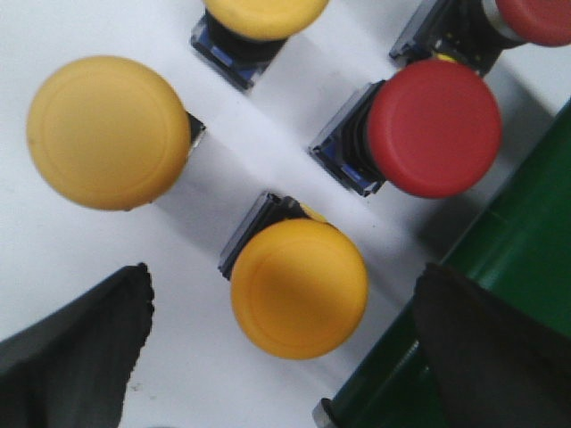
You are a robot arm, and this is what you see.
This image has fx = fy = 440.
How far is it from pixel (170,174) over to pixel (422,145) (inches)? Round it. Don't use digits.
Three inches
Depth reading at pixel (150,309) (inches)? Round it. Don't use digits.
Five inches
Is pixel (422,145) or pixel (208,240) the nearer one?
Pixel (422,145)
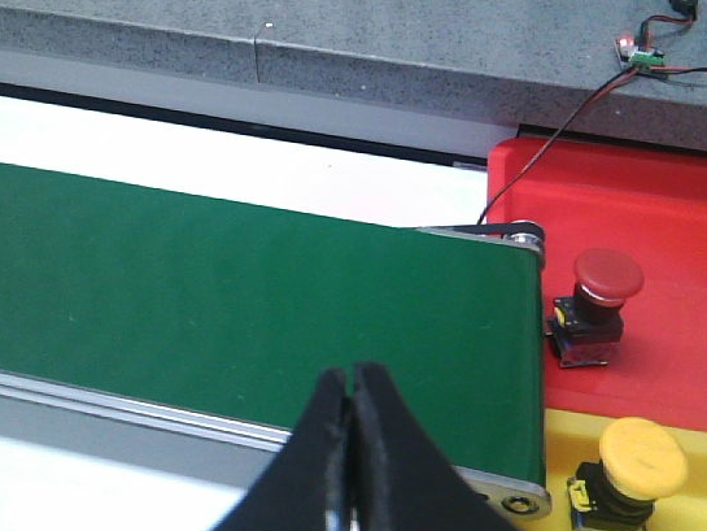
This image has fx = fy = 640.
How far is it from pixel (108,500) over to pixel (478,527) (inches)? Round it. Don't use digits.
Thirteen inches
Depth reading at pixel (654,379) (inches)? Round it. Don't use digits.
Sixteen inches
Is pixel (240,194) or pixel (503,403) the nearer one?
Pixel (503,403)
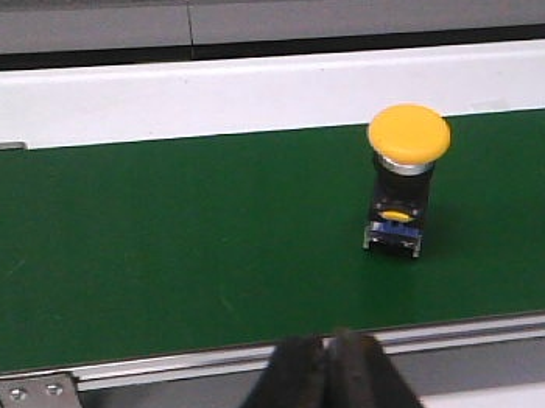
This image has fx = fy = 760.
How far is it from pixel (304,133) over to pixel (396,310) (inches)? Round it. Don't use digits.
Five inches
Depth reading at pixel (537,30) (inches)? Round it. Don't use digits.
Twenty-five inches
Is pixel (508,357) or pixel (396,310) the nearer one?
Pixel (396,310)
